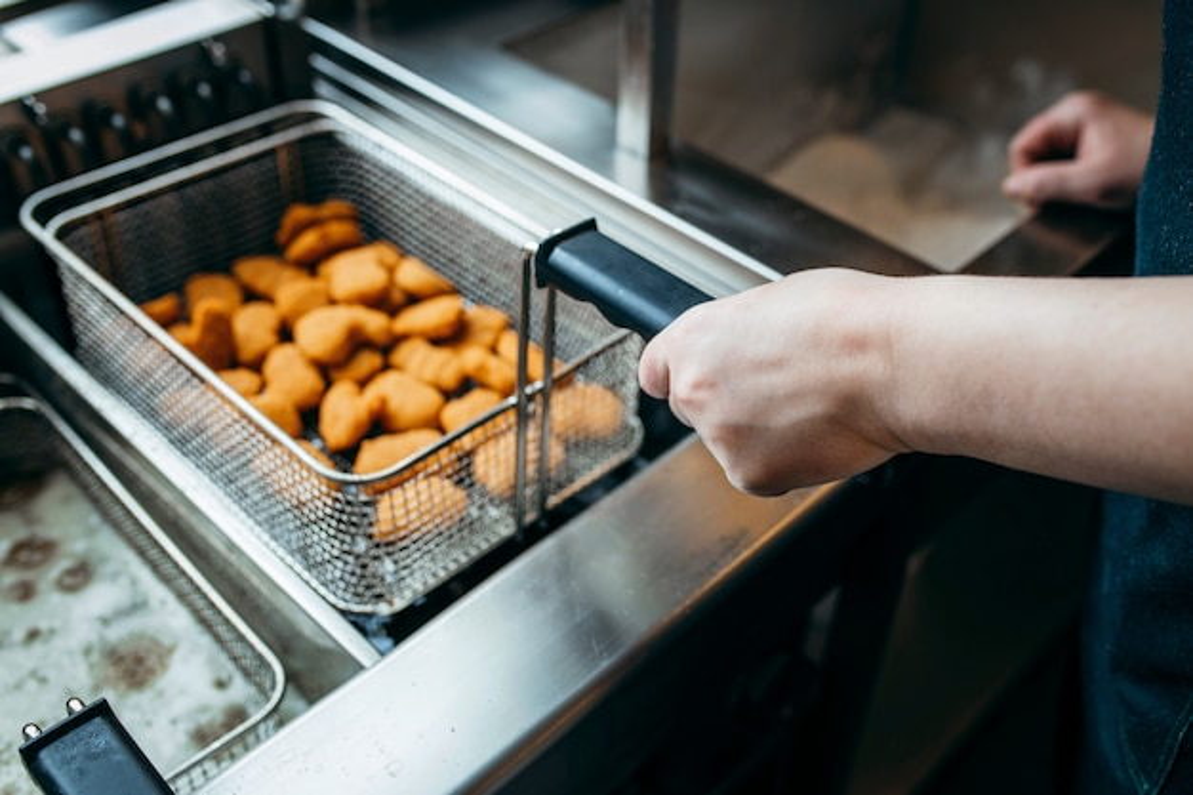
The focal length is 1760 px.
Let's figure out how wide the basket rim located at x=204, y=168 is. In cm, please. I'd estimate 15.5 cm.
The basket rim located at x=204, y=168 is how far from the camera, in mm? 961 mm, roughly.
